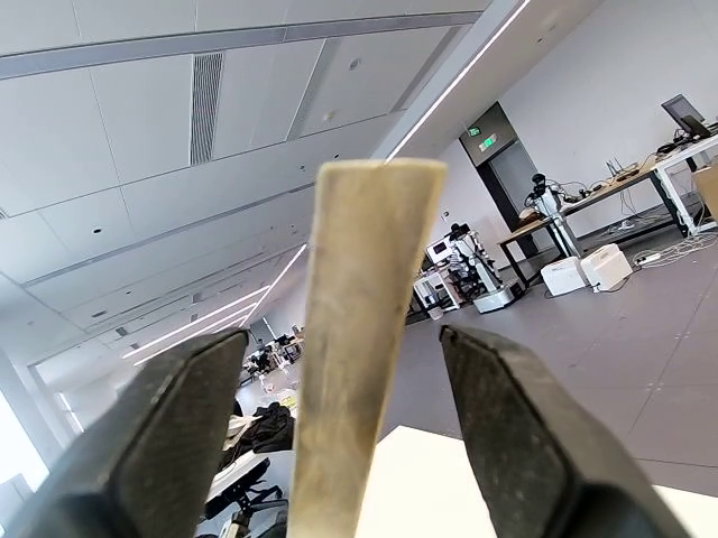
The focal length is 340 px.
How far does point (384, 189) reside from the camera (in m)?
0.076

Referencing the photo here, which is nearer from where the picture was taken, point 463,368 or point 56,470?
point 56,470

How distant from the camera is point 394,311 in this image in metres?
0.082

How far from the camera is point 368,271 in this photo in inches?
3.15

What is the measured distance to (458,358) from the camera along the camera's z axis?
0.091 metres

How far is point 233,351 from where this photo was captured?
0.301 feet

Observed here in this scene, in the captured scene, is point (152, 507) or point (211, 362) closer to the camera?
point (152, 507)

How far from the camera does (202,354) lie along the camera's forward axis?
0.076 m

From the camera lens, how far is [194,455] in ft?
0.228

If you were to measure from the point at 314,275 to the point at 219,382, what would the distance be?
0.114 feet

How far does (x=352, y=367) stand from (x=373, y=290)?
0.072ft

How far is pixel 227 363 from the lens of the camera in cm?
8.8

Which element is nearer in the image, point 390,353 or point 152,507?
point 152,507

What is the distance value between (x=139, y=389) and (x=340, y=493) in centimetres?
6.9

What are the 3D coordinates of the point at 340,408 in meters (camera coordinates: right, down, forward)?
(-0.004, 0.031, 0.092)

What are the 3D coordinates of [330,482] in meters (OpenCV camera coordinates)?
(-0.007, 0.057, 0.103)

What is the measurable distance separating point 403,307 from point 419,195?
0.026 m

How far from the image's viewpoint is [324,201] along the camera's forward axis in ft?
0.253

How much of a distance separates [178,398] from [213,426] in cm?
1.6

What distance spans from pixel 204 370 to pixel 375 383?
42 millimetres

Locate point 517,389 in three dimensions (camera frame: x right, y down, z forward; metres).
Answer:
(0.030, 0.017, 0.063)
